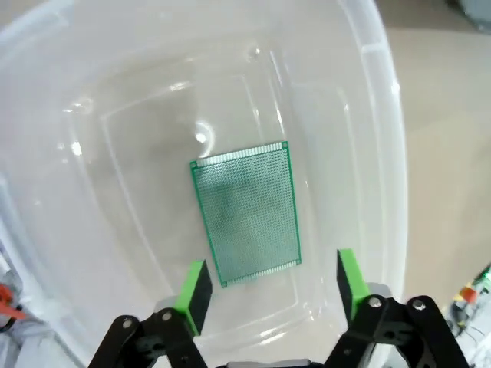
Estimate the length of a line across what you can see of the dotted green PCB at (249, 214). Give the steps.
Physical size ~ 8.1 cm
Edge pixels: (204, 224), (295, 205)
Size in the image = sqrt((295 - 204)**2 + (224 - 205)**2) = 93 px
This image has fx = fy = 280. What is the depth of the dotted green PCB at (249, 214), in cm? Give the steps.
Depth = focal length * physical size / size in the image = 280 * 8.1 / 93 = 24.4 cm
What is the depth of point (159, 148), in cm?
20.2
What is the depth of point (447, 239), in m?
0.336
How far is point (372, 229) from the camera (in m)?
0.181
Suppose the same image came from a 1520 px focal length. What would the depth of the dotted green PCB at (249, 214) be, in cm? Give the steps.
Depth = focal length * physical size / size in the image = 1520 * 8.1 / 93 = 132.4 cm
